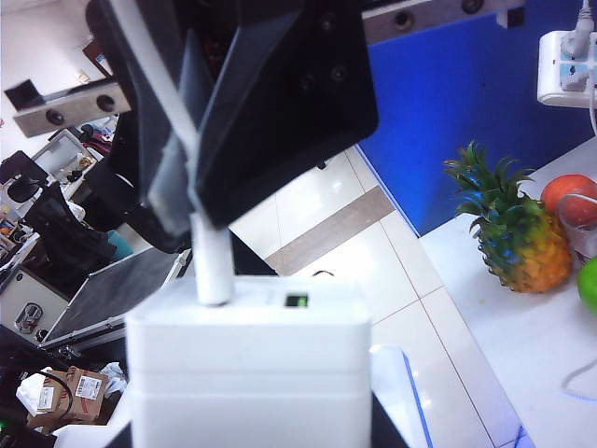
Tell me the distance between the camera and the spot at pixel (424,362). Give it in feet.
I'd estimate 4.7 ft.

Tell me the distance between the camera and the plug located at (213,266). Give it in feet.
I'd estimate 0.3 ft.

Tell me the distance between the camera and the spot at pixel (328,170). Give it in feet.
I'd estimate 9.4 ft.

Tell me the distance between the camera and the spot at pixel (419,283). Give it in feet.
I'd estimate 5.6 ft.

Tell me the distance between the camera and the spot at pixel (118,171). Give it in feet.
I'd estimate 1.4 ft.

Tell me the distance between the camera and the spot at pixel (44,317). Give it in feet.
I'd estimate 8.6 ft.

